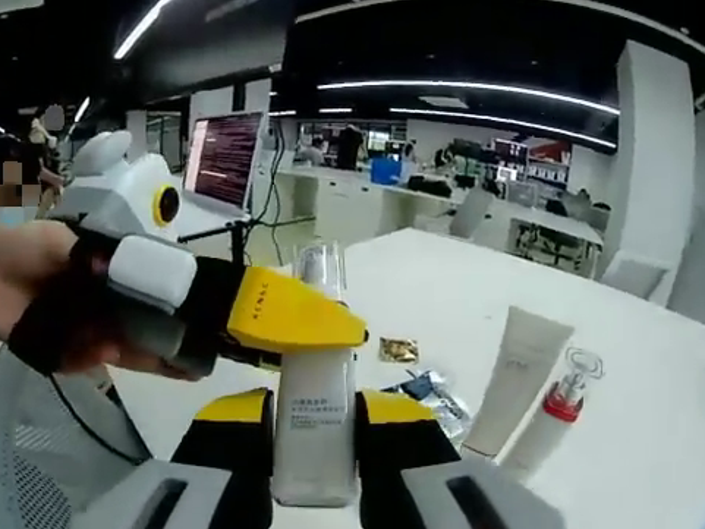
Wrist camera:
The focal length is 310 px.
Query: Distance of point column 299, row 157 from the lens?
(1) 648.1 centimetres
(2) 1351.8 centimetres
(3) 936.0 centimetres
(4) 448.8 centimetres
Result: (4)
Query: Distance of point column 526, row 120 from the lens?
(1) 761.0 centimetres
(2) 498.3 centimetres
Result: (2)
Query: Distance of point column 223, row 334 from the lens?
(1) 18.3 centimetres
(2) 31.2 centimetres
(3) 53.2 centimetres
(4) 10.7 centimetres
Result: (4)
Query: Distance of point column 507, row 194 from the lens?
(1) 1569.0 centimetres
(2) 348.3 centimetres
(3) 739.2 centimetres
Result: (2)
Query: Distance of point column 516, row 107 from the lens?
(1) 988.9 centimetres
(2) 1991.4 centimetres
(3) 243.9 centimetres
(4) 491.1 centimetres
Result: (4)
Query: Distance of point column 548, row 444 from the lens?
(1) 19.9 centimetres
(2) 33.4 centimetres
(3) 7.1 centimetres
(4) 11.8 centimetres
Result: (1)
